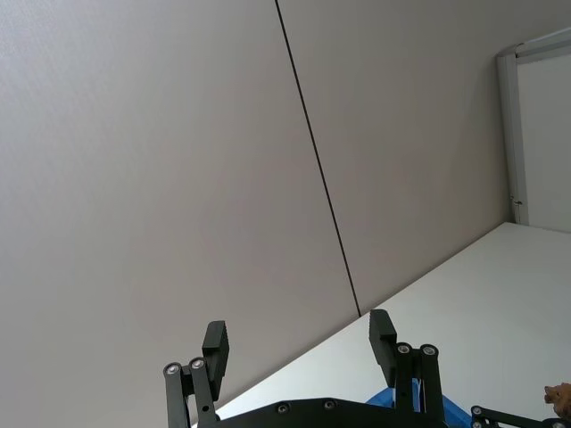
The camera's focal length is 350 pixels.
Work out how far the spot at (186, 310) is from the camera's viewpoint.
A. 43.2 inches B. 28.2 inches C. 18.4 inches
C. 18.4 inches

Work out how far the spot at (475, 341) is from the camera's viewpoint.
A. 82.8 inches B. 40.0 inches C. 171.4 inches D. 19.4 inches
D. 19.4 inches

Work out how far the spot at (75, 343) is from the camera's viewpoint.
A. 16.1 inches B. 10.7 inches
A. 16.1 inches

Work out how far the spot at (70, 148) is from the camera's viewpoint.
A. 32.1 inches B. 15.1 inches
B. 15.1 inches

